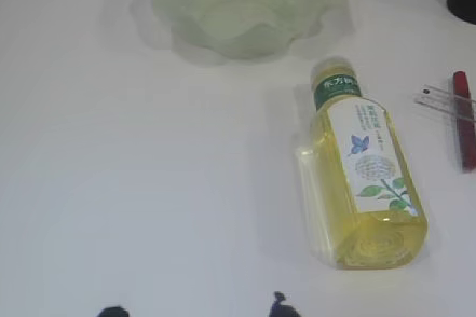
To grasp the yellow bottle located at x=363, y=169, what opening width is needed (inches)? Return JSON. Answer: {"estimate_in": 2.5}
